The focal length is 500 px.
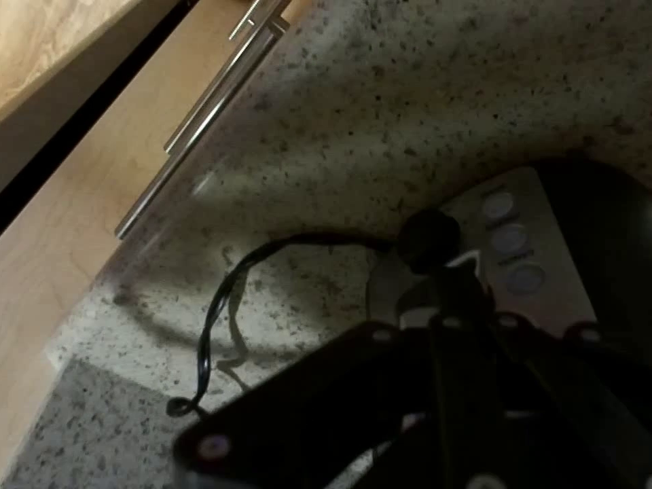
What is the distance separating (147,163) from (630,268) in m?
0.467

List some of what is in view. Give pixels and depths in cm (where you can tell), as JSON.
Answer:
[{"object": "black cord", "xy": [212, 318]}, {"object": "black knob", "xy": [428, 239], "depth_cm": 20.7}]

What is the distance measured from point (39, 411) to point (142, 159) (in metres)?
0.273

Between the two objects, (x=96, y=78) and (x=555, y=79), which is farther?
(x=96, y=78)

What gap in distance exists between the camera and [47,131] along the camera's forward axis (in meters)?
0.536

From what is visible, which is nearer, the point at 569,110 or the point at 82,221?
the point at 569,110

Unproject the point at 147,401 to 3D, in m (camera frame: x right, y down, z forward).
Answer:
(-0.126, 0.111, 0.361)

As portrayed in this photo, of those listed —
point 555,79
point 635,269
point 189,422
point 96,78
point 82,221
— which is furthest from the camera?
point 96,78

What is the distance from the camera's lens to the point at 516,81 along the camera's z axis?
20.8cm

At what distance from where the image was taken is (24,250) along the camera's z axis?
390mm

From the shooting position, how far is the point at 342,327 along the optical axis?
1.040 ft

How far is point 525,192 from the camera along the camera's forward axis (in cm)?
19.7

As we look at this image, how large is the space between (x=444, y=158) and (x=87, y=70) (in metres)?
0.555

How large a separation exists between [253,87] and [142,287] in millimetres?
145

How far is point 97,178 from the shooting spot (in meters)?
0.473

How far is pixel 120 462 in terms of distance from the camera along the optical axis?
1.077 ft

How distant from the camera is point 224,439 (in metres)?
0.088

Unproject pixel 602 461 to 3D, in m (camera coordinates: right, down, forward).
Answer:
(0.042, 0.033, 0.073)
